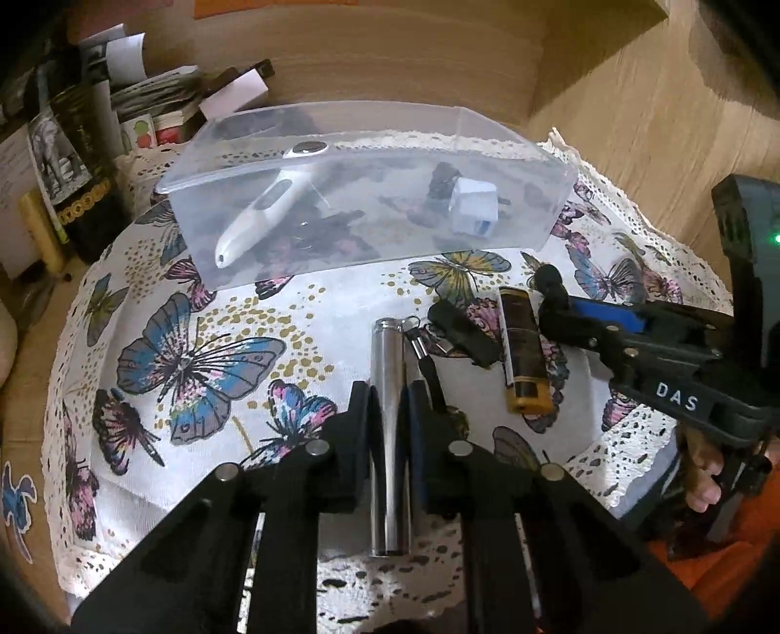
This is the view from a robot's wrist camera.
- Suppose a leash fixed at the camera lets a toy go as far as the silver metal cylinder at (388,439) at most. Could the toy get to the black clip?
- No
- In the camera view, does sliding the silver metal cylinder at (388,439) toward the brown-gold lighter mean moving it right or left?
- Right
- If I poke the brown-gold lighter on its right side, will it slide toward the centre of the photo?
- Yes
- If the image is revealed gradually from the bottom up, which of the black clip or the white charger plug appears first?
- The black clip
